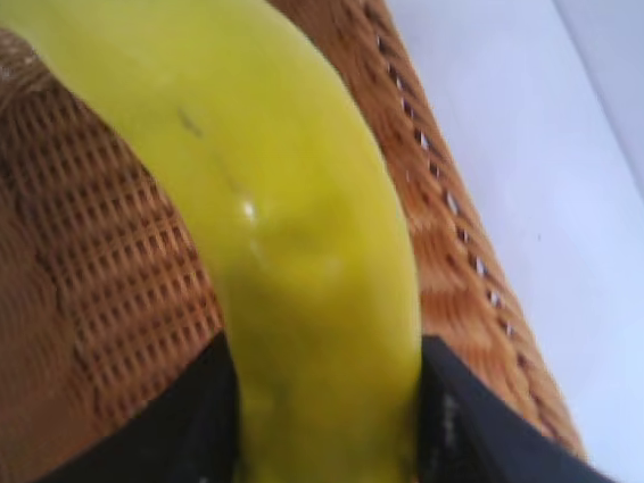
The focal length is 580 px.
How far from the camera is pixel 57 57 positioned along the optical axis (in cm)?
8.8

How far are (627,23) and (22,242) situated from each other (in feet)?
1.090

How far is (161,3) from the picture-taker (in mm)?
87

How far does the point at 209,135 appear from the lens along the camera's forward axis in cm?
8.7

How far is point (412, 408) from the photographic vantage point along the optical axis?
105 mm

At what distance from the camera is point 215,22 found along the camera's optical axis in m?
0.088

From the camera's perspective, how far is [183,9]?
0.087 metres

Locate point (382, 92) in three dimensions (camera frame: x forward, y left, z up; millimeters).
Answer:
(214, -23, 55)

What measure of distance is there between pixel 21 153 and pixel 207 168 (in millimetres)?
181

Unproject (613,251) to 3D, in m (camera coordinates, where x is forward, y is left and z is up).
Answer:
(0.322, -0.160, -0.006)

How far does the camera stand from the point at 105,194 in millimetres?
243

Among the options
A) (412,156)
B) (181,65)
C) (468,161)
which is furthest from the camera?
(468,161)

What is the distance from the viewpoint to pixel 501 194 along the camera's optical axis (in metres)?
0.303

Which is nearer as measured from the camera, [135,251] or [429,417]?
[429,417]

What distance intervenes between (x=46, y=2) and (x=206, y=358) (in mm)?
62

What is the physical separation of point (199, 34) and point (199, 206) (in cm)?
2.6

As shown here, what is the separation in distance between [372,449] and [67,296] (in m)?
0.176

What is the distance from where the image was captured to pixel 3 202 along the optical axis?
23.3cm

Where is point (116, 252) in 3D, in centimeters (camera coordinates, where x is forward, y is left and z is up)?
(24.3, 8.5, -0.5)

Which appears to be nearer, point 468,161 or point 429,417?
point 429,417

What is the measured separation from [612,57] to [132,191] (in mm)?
266

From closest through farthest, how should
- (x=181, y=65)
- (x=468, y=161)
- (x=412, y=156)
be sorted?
(x=181, y=65), (x=412, y=156), (x=468, y=161)

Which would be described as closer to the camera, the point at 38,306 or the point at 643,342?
the point at 38,306
